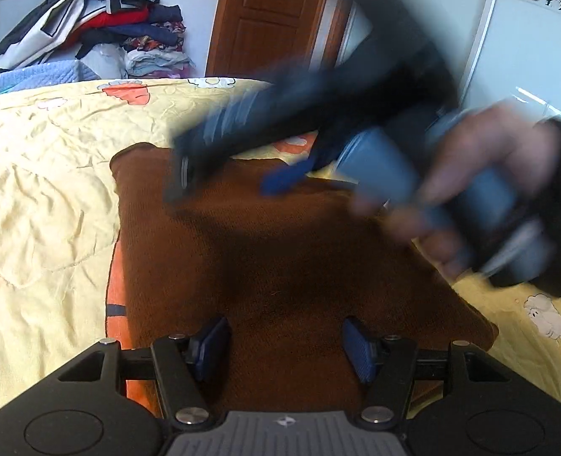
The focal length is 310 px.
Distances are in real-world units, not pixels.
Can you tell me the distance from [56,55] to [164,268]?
74.11 inches

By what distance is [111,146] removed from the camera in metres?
0.32

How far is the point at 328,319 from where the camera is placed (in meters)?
0.15

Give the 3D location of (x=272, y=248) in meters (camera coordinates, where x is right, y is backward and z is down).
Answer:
(-0.005, -0.176, 0.011)

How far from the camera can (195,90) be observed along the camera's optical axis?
1.782 feet

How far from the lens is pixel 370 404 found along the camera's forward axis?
0.200ft

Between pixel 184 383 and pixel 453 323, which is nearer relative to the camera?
pixel 184 383

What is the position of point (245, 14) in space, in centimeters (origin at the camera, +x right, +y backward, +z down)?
(-27.3, -201.2, -165.2)

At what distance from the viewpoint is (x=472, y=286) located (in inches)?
9.99

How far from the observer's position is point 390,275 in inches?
6.87

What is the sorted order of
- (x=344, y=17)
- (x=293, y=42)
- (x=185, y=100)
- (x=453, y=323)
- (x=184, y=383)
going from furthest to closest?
(x=293, y=42) → (x=344, y=17) → (x=185, y=100) → (x=453, y=323) → (x=184, y=383)

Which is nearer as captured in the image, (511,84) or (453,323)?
(453,323)

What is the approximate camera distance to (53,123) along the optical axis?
345 mm

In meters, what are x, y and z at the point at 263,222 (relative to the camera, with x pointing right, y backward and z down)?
(-0.010, -0.191, -0.003)

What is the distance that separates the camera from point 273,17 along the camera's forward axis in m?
2.11

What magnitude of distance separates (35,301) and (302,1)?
2749 millimetres

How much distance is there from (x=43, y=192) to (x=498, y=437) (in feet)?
1.10

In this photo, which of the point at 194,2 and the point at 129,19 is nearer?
the point at 129,19

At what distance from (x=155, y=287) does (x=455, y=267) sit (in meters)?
0.15

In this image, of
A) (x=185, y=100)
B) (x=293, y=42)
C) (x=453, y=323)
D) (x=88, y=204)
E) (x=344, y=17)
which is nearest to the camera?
(x=453, y=323)

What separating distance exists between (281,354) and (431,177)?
9.5cm

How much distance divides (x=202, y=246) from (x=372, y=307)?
0.10 metres

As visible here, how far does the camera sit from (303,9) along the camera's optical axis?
2.15 m
